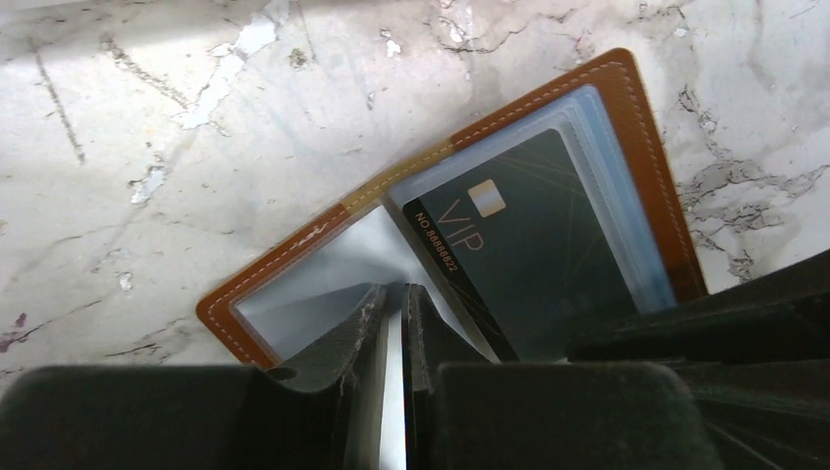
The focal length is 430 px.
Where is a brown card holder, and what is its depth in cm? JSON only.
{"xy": [214, 310], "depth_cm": 13.8}
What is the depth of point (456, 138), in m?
0.151
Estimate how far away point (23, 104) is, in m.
0.110
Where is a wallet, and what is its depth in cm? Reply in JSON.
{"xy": [523, 219], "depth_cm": 15.2}
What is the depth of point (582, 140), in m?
0.148
